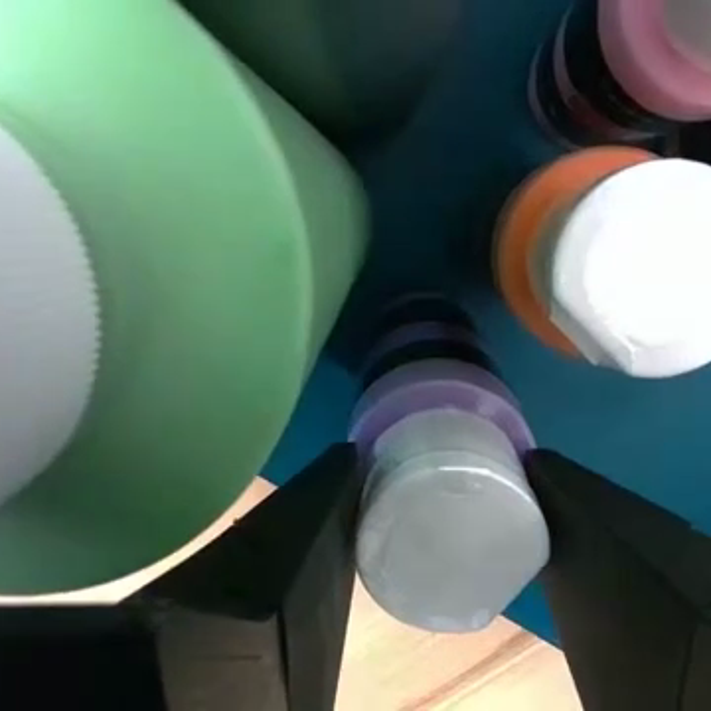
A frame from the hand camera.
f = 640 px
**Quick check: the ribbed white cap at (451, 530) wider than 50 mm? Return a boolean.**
False

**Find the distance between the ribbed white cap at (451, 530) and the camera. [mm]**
86 mm or so.

